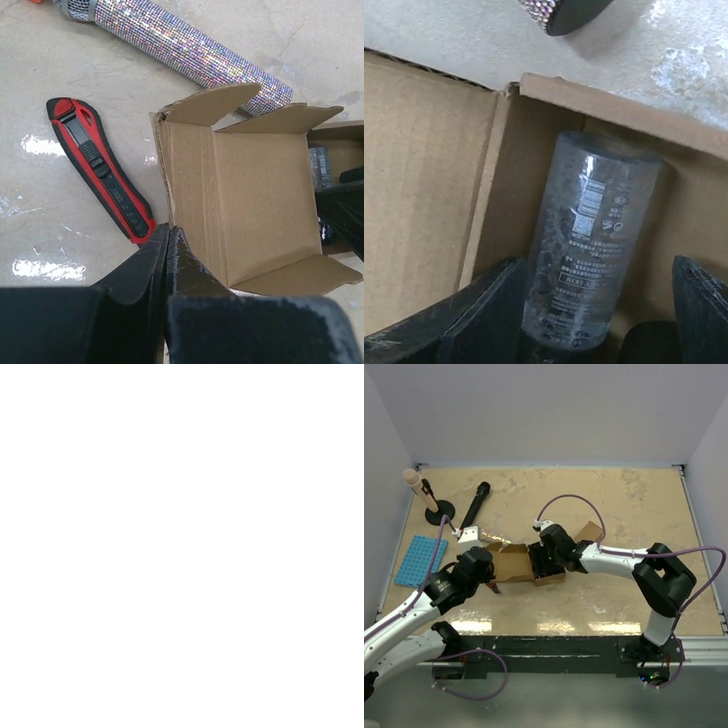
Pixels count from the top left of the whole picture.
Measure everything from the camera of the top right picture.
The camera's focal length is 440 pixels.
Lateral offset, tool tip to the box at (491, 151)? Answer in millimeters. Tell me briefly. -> 27mm to the left.
